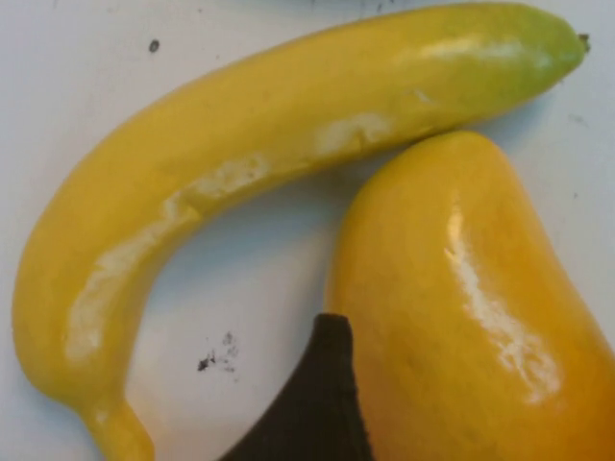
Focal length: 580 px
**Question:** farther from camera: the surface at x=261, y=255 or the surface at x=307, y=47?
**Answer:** The surface at x=261, y=255.

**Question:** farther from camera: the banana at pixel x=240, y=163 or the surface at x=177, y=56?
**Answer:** The surface at x=177, y=56.

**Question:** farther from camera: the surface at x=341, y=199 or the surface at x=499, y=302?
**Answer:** The surface at x=341, y=199.

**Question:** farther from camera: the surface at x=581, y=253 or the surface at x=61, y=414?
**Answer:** The surface at x=61, y=414.

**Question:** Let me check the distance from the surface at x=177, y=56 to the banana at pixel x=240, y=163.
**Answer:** 2.4 inches.

